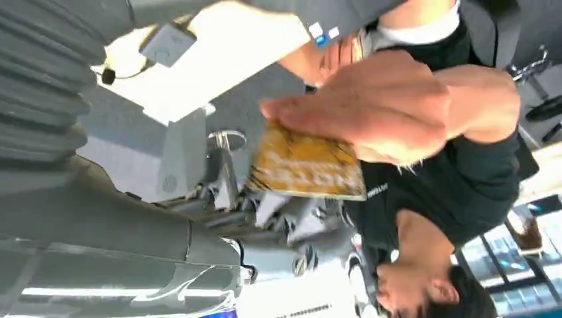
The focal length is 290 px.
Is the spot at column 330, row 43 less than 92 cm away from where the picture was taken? Yep.
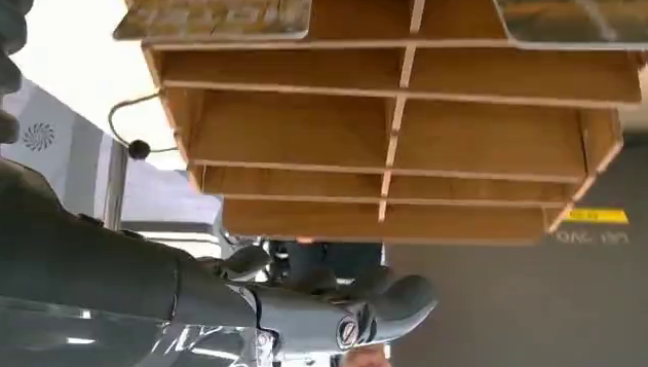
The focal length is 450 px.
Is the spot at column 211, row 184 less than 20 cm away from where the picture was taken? Nope.
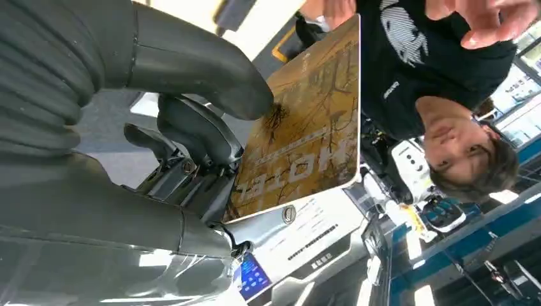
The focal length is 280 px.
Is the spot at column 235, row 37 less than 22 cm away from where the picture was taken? Nope.
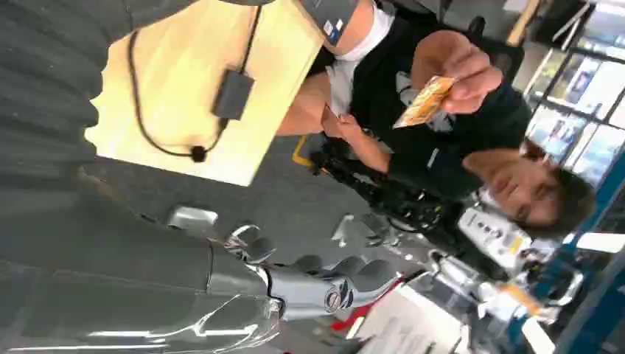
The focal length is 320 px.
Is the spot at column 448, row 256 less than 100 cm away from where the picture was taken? Nope.
